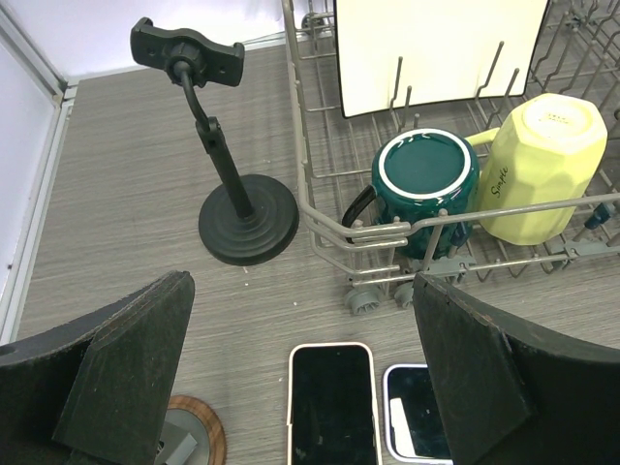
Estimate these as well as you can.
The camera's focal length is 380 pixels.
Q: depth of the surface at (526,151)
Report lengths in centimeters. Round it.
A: Around 27 cm.
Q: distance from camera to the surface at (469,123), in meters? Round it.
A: Roughly 0.46 m.
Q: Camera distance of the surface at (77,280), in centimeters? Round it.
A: The surface at (77,280) sits about 41 cm away.
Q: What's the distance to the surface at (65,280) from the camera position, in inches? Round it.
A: 16 in or so.
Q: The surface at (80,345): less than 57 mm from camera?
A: No
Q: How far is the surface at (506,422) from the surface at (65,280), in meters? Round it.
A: The distance is about 0.46 m.
